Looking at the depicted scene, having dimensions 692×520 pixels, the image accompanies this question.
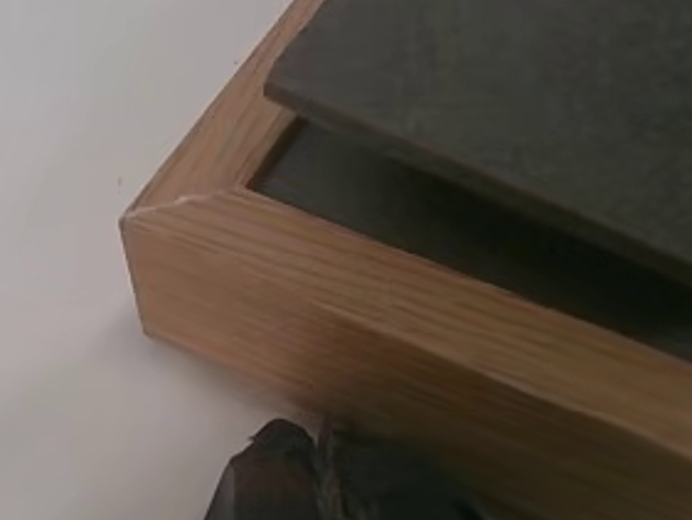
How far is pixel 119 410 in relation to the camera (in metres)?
0.110

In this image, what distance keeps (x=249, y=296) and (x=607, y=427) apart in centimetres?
3.4

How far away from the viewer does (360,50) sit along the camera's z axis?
94mm

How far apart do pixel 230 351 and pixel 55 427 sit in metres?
0.024

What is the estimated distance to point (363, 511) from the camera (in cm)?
7.4

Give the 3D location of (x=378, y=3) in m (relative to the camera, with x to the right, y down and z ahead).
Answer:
(0.003, -0.025, 0.099)

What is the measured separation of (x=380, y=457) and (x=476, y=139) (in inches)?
1.13

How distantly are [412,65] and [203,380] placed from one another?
44 mm

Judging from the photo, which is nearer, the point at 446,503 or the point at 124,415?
the point at 446,503

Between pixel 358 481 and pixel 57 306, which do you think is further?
pixel 57 306

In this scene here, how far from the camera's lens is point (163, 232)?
93 mm

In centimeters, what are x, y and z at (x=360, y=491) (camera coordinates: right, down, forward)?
(0.1, 1.8, 7.7)

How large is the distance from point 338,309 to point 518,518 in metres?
0.034

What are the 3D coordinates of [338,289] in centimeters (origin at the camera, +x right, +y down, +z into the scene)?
(-0.1, 0.3, 8.9)

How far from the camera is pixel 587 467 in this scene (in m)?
0.086

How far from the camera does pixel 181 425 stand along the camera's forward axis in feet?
0.359

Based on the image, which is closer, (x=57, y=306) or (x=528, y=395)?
(x=528, y=395)

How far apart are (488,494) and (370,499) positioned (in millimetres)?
23

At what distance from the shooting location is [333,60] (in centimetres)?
9.3

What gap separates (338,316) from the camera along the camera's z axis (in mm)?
87

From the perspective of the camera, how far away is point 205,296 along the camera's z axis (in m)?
0.097
